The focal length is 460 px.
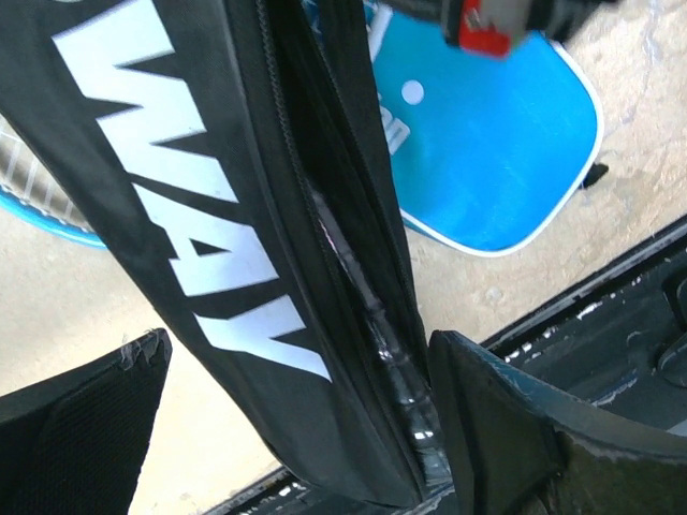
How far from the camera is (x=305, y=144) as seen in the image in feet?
0.50

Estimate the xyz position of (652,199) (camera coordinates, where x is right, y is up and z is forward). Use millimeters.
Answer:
(176, 33, 265)

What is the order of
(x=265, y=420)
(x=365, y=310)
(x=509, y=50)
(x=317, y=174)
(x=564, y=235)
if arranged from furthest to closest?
(x=564, y=235), (x=265, y=420), (x=365, y=310), (x=317, y=174), (x=509, y=50)

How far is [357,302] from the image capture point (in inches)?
6.99

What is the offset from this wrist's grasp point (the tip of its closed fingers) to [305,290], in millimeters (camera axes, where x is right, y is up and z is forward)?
(-3, 15, 20)

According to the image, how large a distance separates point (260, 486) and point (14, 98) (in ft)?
0.81

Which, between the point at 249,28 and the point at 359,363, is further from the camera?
the point at 359,363

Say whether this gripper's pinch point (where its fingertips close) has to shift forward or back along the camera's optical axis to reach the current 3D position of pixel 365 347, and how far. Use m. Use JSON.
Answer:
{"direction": "forward", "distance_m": 0.035}

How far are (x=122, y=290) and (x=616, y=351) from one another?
0.957 feet

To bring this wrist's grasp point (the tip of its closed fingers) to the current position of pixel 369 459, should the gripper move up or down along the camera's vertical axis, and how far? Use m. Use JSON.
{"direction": "down", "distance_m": 0.067}

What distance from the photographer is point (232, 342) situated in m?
0.20

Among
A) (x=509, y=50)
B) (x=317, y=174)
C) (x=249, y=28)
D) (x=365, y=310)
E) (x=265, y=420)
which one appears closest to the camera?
(x=509, y=50)

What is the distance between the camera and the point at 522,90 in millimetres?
217

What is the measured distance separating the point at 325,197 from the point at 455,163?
91mm

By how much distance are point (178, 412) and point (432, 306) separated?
6.24 inches

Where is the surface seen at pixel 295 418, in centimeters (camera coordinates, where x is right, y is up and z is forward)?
(-2.3, -7.6, 21.5)

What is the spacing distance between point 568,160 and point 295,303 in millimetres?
153

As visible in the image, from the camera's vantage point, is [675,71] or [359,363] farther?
[675,71]

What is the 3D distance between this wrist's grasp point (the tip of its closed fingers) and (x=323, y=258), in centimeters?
3.0

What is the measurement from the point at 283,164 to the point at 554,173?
150 mm

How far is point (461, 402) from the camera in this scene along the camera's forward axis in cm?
13.5

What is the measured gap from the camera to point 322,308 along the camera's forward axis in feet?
0.56

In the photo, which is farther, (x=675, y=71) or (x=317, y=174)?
(x=675, y=71)

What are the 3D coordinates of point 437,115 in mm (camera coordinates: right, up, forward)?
(44, 67, 219)

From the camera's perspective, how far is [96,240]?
0.711 ft

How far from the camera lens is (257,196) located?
15.6 cm

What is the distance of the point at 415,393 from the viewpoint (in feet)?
0.64
